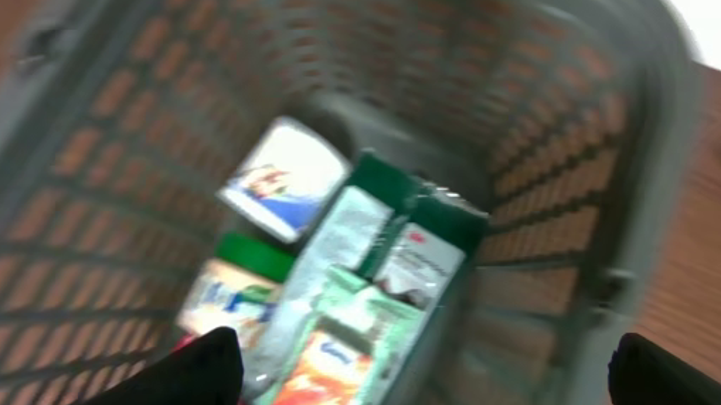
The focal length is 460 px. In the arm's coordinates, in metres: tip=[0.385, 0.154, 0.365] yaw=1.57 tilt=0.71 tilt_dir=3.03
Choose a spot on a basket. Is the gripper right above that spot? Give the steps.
Basket: at (504, 40)
Going straight down, the gripper lands at: (383, 321)
Error right in the image ≈ 0.067 m
Error up in the image ≈ 0.177 m
Image right, in the arm's axes = (cos(yaw), sin(yaw)) = (cos(1.57), sin(1.57)) = (0.001, 1.000)
Image up, in the arm's axes = (-sin(yaw), cos(yaw)) = (-1.000, 0.001)
Move = error right × image right + error up × image up = 0.067 × (0.001, 1.000) + 0.177 × (-1.000, 0.001) = (-0.177, 0.067) m
Target = tip + move = (0.385, 0.154) + (-0.177, 0.067) = (0.208, 0.221) m
Distance to move = √((-0.177)² + 0.067²) = 0.189 m
Lined up (within 0.02 m)? 0.189 ≥ 0.02, so no
